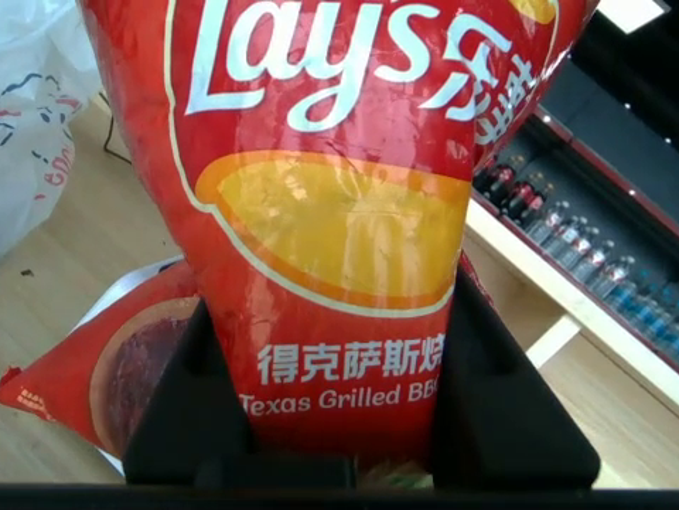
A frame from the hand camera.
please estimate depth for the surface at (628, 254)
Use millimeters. 2311 mm
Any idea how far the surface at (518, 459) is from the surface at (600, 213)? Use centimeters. 257.3 cm
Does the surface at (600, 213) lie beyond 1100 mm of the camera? Yes
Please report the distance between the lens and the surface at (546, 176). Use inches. 92.2 in
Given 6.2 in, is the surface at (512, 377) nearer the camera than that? Yes
